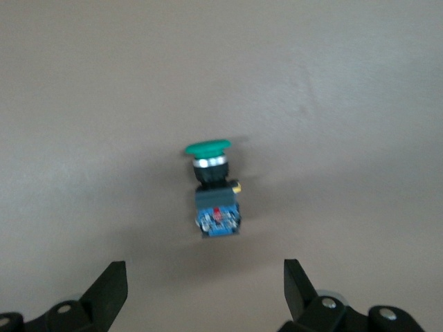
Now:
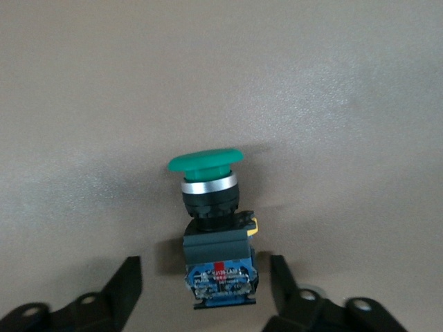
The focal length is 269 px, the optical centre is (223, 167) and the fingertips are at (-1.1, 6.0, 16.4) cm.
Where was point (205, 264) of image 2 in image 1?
[208, 209]
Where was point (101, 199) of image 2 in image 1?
[139, 173]
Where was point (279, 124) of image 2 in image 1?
[255, 123]
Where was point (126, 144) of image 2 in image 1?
[155, 138]
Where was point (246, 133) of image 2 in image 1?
[233, 129]
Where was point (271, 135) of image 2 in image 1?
[250, 131]
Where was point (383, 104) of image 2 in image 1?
[321, 111]
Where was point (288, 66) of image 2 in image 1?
[259, 85]
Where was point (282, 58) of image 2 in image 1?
[255, 80]
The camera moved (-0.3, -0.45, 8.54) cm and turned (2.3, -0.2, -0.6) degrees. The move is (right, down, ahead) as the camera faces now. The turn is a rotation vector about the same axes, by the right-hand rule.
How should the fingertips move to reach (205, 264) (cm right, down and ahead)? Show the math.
Same point in image 1: (208, 209)
Lens distortion: small
Corrected for the turn = (208, 209) rotated by (-2.3, 0.2, 0.6) degrees = (208, 220)
Parallax in y = 220 - 264 = -44 px
Pixels from centre = 220 - 167 = 53 px
Depth = (focal length * move down - pixels from centre * move ahead) / parallax = (269 * (-0.45) - 53 * 8.54) / (-44) = (-121.05 - 452.62) / (-44) = -573.67 / (-44) = 13.0 cm
Right of the camera = (x - centre x) * depth / focal length = (205 - 223) * 13.0 / 269 = -0.9 cm
Down from the camera = (y - centre y) * depth / focal length = (264 - 167) * 13.0 / 269 = 4.7 cm
Offset = (right, down, depth) - fingertips = (-0.9, 4.7, 13.0) - (-1.1, 6.0, 16.4) = (0.2, -1.3, -3.4) cm
Between the fingers? maybe
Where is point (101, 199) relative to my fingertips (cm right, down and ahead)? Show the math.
Same point in image 1: (139, 173)
Lens distortion: small
Corrected for the turn = (139, 173) rotated by (-2.3, 0.2, 0.6) degrees = (140, 183)
Parallax in x = 140 - 101 = 39 px
Pixels from centre = 140 - 223 = -83 px
Depth = (focal length * move right - pixels from centre * move ahead) / parallax = (269 * (-0.3) - (-83) * 8.54) / 39 = (-80.7 - (-708.82)) / 39 = 628.12 / 39 = 16.1 cm
Right of the camera = (x - centre x) * depth / focal length = (101 - 223) * 16.1 / 269 = -7.3 cm
Down from the camera = (y - centre y) * depth / focal length = (199 - 167) * 16.1 / 269 = 1.9 cm
Offset = (right, down, depth) - fingertips = (-7.3, 1.9, 16.1) - (-1.1, 6.0, 16.4) = (-6.2, -4.1, -0.3) cm
Between the fingers? no
